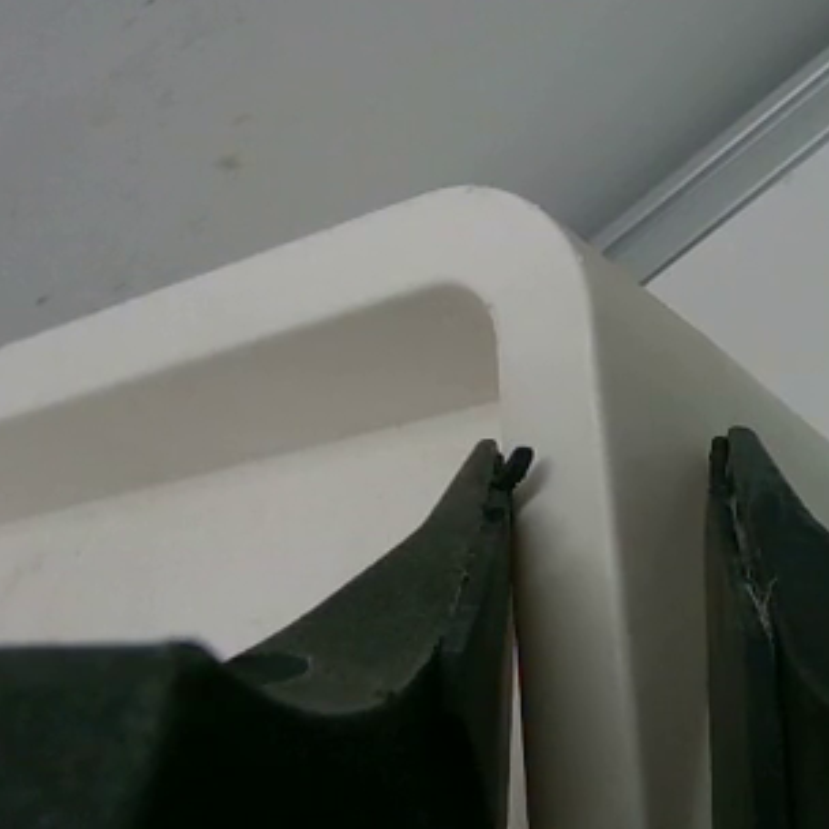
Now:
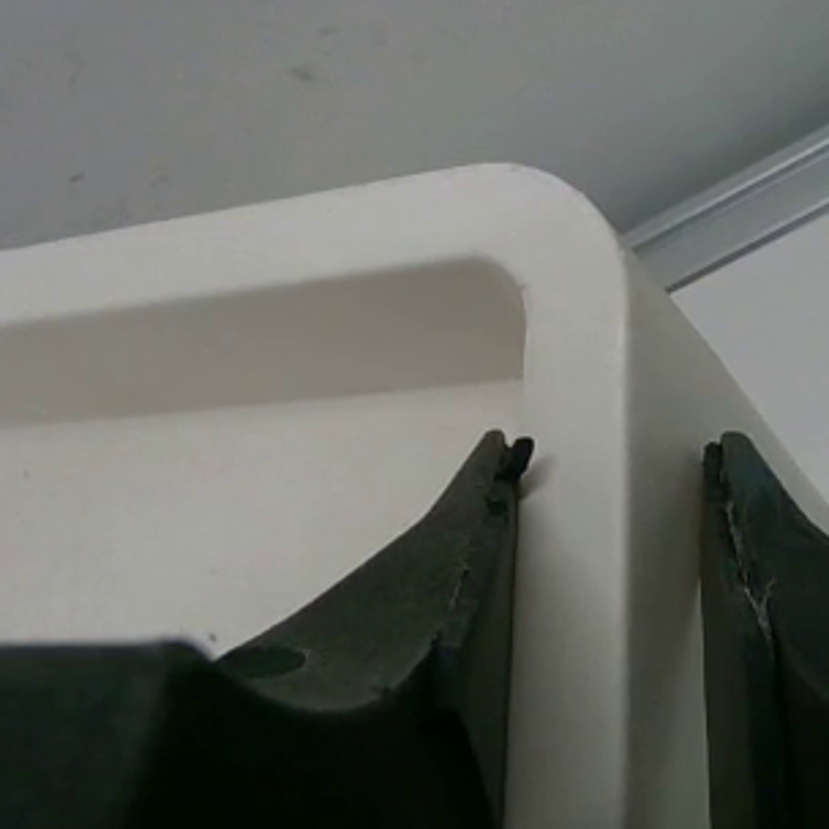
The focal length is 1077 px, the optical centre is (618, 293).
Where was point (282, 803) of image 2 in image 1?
on the gripper
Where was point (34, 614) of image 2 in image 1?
hidden
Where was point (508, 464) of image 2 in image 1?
on the gripper
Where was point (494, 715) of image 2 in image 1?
on the gripper
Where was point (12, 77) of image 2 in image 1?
out of view
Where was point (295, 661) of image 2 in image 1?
on the gripper
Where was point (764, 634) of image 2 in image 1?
on the gripper
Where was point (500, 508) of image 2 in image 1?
on the gripper
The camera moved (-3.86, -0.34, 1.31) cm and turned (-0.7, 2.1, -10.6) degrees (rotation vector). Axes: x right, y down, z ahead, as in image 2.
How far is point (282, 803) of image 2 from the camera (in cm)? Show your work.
Same point in image 1: it moves with the camera, so can't triangulate
Depth by eye ≈ 4.8 cm
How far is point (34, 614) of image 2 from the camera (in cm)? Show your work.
Same point in image 1: hidden, so can't triangulate
Depth by eye ≈ 20.8 cm
